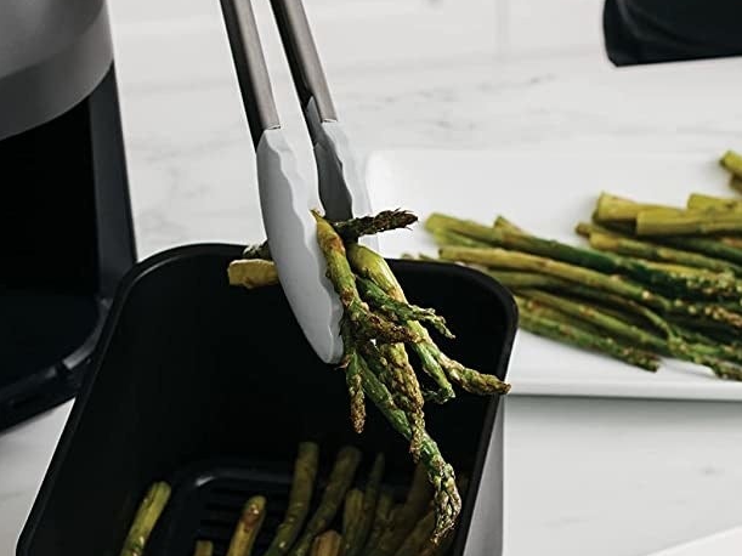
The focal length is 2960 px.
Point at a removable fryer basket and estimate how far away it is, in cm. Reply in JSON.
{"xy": [243, 430], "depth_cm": 118.3}
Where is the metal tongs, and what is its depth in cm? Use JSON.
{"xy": [277, 148], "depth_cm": 101.8}
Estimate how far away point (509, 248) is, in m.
1.297
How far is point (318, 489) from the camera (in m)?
1.156
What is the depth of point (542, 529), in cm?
114.8
